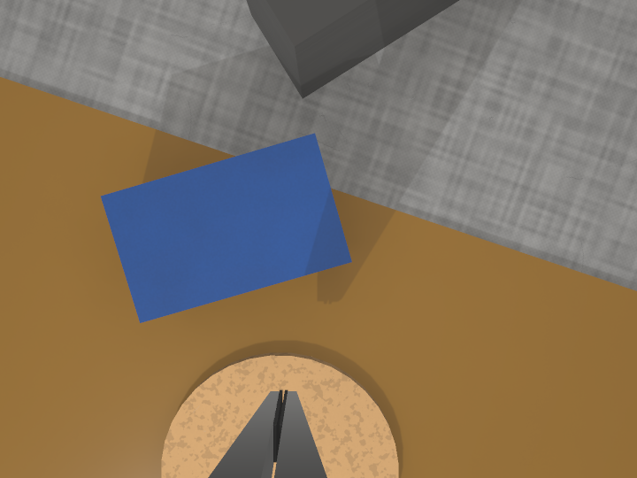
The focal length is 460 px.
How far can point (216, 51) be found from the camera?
18.1 cm

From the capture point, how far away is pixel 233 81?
0.181 meters

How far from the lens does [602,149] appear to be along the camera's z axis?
0.182 metres

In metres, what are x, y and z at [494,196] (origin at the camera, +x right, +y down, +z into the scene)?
(0.070, -0.017, 0.183)

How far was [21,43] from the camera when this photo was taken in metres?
0.181

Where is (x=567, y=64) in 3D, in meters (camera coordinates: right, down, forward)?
(0.097, -0.068, 0.180)

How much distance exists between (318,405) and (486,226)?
97 mm

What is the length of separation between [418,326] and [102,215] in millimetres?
133

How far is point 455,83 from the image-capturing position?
0.181 metres

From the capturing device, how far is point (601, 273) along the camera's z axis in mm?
184

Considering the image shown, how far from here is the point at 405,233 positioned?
182mm

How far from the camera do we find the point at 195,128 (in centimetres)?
18.2

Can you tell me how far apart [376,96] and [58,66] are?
0.125 metres

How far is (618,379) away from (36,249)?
23.7 cm

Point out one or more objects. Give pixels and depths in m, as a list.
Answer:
- coaster [326, 404]: 0.181 m
- block [226, 228]: 0.151 m
